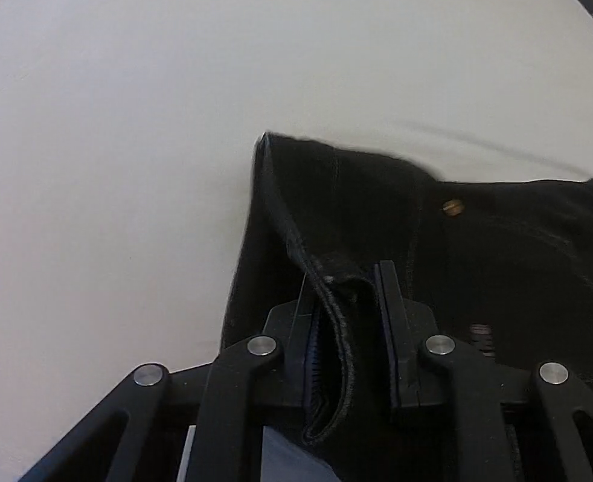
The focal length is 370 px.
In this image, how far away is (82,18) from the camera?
272mm

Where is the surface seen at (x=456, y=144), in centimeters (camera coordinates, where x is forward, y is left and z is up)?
(27.2, -12.7, 7.6)

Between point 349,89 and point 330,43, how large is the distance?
0.212 ft

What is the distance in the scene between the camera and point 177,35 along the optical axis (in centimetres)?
27.9

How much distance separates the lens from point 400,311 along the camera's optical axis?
8.9cm

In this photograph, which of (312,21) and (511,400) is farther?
(312,21)

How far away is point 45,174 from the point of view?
0.200 metres

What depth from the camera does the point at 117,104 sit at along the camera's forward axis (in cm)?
23.4

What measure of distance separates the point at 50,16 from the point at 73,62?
0.334 feet

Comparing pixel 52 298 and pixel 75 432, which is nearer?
pixel 75 432

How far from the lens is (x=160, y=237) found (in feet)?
0.645

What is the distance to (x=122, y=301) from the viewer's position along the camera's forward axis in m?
0.177

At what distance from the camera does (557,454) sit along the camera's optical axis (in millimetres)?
45

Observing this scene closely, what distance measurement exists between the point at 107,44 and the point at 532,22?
65.6cm

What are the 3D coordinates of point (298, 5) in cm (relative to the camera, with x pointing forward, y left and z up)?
(33.4, 0.5, 24.2)

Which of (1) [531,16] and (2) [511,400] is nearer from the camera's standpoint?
(2) [511,400]

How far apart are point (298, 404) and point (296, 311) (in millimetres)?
29
